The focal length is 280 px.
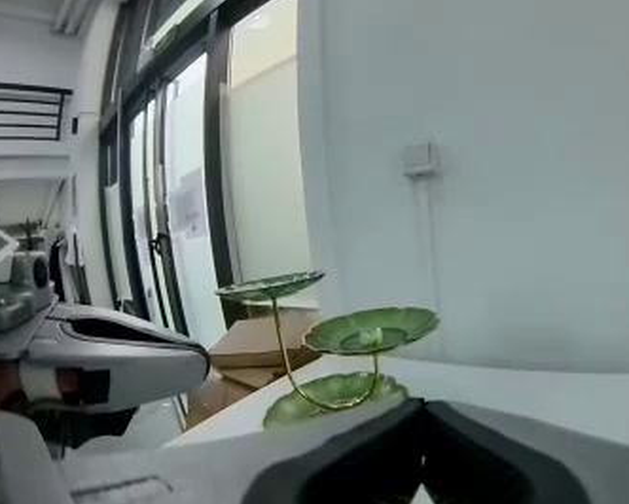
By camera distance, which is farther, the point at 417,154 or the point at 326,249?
the point at 326,249

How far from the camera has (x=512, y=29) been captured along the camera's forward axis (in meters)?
0.466

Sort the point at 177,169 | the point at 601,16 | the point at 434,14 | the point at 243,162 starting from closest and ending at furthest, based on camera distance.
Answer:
the point at 601,16 < the point at 434,14 < the point at 243,162 < the point at 177,169

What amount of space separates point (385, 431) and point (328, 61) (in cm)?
96.2

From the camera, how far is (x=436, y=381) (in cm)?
52.1

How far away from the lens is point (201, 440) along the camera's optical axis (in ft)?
1.591

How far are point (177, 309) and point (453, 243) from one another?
2.134 meters

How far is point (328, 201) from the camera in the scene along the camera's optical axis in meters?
0.828

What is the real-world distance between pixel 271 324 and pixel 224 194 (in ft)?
3.363

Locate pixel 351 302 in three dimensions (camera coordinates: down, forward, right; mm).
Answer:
(147, 834, 104)

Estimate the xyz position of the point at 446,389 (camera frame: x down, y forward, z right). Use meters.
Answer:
(0.275, 0.484, 0.242)

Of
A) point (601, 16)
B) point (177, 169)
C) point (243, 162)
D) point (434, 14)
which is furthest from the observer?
point (177, 169)

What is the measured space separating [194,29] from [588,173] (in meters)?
2.372

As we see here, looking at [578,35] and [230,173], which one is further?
[230,173]

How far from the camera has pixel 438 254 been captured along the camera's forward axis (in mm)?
654

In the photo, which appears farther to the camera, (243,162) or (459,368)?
(243,162)

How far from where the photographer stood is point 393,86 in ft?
2.242

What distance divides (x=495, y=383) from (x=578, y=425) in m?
0.192

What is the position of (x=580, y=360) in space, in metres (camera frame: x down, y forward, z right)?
(0.261, 0.439, 0.587)

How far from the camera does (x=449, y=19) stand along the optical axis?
56.0 cm

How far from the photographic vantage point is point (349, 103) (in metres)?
0.771

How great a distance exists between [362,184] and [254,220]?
91.7cm

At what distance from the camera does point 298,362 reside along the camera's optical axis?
808 millimetres
